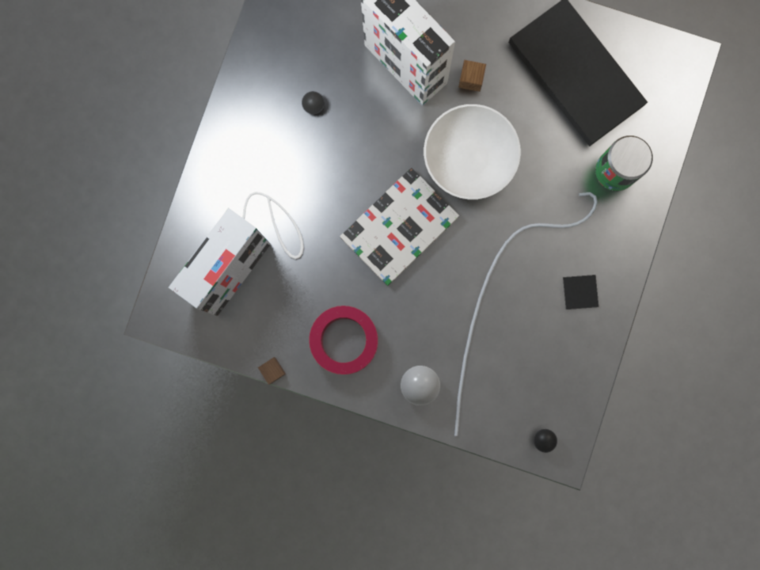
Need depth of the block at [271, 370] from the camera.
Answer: Approx. 1.69 m.
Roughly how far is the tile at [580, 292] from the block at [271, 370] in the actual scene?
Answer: Approx. 0.55 m.
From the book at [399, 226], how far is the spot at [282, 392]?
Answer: Approx. 0.95 m.
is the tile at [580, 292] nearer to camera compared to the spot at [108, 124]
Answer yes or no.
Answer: Yes.
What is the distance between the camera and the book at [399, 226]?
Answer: Approx. 1.72 m.
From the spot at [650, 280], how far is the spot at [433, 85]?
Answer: Approx. 1.12 m.
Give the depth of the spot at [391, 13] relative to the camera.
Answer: Approx. 1.55 m.
